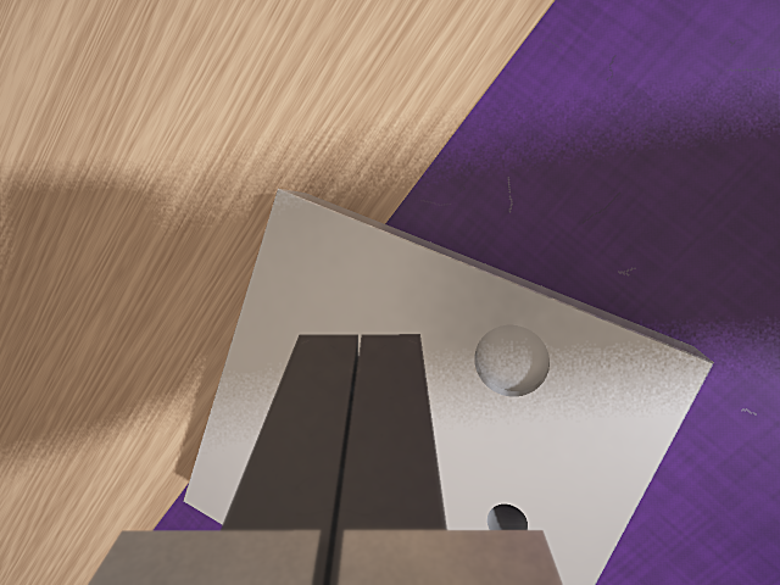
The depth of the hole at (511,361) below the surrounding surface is 0.7 cm.
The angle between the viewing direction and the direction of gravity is 19°.
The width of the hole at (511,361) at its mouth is 2.7 cm.
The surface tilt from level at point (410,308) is 0°.
